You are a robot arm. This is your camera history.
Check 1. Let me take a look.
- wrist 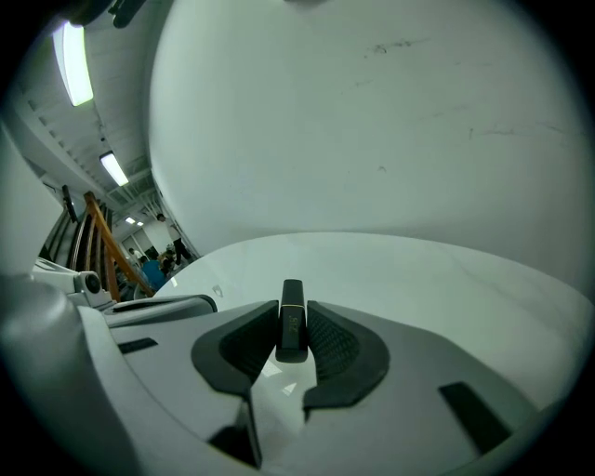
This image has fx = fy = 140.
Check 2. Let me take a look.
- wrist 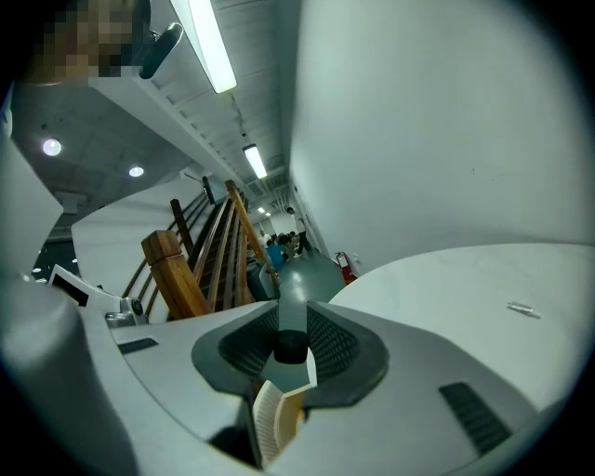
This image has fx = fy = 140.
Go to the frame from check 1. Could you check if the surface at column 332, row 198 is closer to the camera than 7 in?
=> No.
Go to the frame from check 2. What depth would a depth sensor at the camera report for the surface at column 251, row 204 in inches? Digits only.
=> 172.5
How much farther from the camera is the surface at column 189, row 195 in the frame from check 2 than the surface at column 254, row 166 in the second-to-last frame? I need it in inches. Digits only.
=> 113.7
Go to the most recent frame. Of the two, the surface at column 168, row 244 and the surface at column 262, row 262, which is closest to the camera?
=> surface at column 168, row 244
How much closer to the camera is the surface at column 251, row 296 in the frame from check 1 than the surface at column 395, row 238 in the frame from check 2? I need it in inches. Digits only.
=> 17.7
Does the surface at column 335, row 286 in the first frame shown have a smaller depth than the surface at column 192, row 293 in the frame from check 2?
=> Yes.
